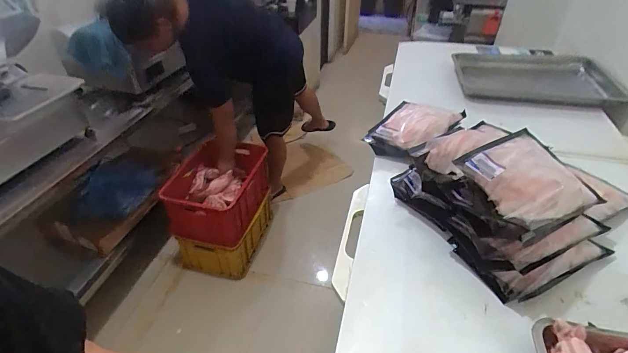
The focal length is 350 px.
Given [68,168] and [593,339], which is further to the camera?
[68,168]

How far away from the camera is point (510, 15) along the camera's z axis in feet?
5.67

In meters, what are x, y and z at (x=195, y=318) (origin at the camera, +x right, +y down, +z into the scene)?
(-0.617, 0.743, 1.829)

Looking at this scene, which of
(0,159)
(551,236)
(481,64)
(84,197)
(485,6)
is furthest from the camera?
(485,6)

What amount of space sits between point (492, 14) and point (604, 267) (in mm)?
1734

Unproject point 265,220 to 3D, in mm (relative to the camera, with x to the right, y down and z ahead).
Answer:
(-271, 246, 1952)

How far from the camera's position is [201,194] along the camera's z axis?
5.488 feet

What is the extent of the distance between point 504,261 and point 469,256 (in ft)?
0.18

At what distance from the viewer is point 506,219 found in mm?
569

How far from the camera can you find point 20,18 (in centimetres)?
121.6

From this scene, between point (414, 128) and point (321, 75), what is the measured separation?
2.10 metres

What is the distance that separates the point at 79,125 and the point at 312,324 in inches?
54.63

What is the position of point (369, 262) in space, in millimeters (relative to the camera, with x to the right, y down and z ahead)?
(102, 160, 649)

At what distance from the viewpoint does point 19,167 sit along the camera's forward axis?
4.624ft

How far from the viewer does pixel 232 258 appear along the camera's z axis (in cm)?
171.7

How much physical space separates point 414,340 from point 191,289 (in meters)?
1.56

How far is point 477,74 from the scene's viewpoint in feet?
4.04

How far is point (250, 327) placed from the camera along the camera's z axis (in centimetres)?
179.5

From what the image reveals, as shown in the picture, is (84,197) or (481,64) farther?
(84,197)

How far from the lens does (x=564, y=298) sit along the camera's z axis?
565mm

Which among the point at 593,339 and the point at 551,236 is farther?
the point at 551,236

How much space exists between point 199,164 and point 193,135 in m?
0.42

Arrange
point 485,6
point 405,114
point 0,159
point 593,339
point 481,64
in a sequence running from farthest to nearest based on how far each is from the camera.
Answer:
point 485,6 → point 0,159 → point 481,64 → point 405,114 → point 593,339
